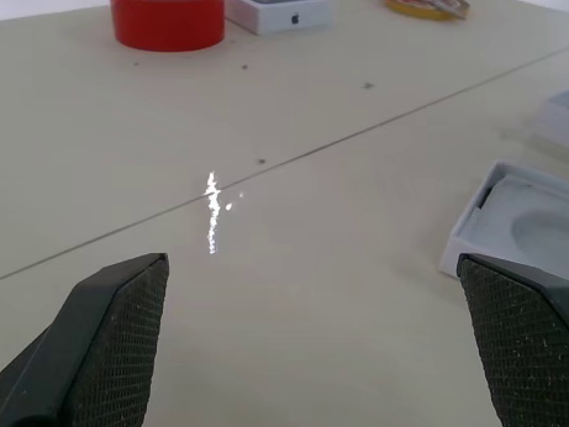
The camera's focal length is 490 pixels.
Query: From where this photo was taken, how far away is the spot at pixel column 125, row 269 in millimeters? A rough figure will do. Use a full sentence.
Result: The depth of the spot at pixel column 125, row 269 is 89mm.
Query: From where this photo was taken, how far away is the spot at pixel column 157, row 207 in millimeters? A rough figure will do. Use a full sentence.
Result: The depth of the spot at pixel column 157, row 207 is 260mm.
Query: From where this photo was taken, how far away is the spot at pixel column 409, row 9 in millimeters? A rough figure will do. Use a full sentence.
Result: The depth of the spot at pixel column 409, row 9 is 599mm.
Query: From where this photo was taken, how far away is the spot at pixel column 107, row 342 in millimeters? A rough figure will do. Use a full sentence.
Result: The depth of the spot at pixel column 107, row 342 is 67mm.
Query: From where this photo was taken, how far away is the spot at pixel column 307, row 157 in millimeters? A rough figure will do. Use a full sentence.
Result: The depth of the spot at pixel column 307, row 157 is 313mm.
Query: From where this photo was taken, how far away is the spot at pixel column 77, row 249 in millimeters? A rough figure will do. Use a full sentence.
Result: The depth of the spot at pixel column 77, row 249 is 228mm.
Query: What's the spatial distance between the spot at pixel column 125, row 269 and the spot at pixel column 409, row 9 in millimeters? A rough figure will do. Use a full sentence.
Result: From the spot at pixel column 125, row 269 to the spot at pixel column 409, row 9 it is 599mm.
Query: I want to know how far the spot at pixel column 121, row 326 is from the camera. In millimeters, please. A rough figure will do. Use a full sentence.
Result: The range from the camera to the spot at pixel column 121, row 326 is 73mm.
